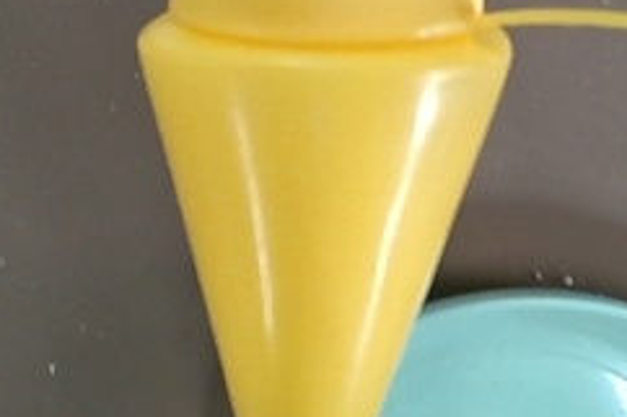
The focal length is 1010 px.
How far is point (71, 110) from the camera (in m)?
0.31
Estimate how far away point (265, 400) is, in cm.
12.0
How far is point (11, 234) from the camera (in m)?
0.33
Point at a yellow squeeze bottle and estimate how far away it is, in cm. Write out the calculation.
Location: (322, 60)
Opposite edges: (160, 131), (452, 215)
Span in the image = √((452 - 160)² + (215 - 131)²) = 304 px
True span ≈ 3.6 cm
Distance = focal length × true span / span in the image = 1010 × 3.6 / 304 = 12.0 cm
